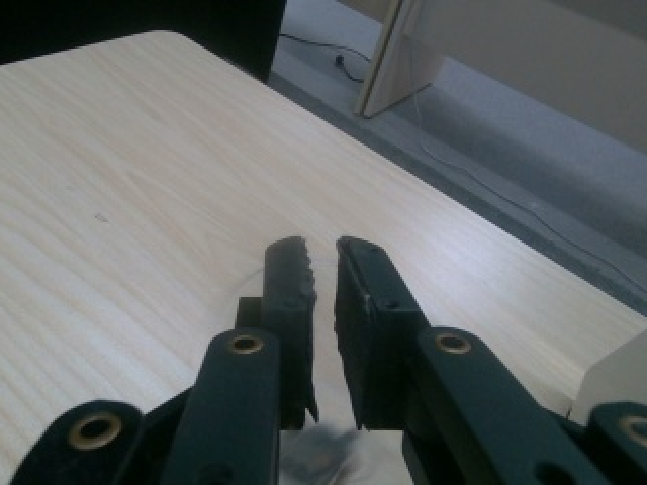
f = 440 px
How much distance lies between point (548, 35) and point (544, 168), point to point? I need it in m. 0.635 metres.
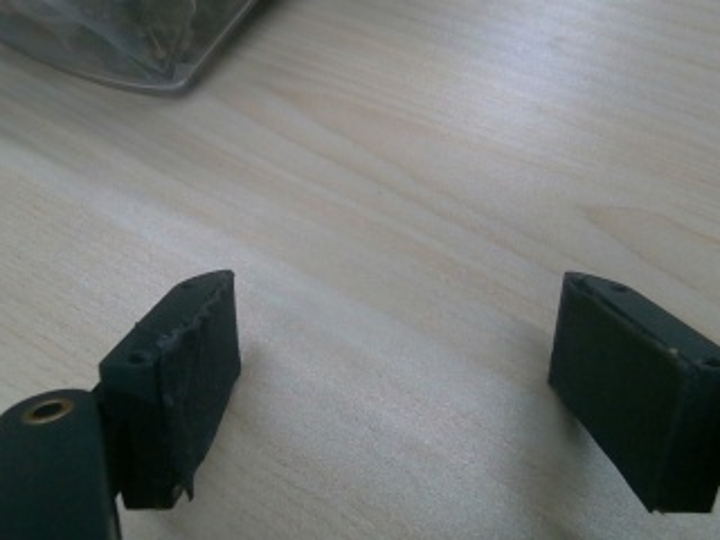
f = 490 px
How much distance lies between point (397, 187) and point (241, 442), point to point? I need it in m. 0.073 metres.
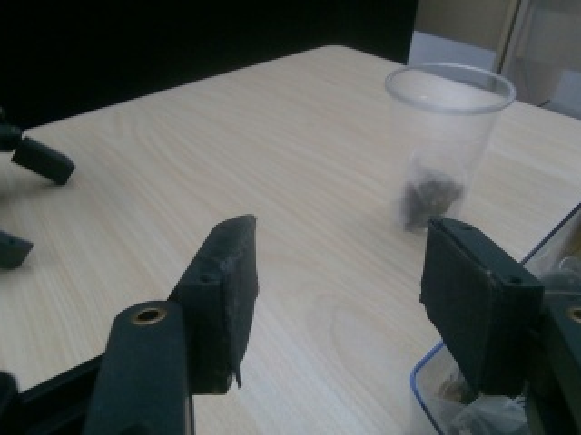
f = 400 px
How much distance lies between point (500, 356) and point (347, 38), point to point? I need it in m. 1.089 metres.
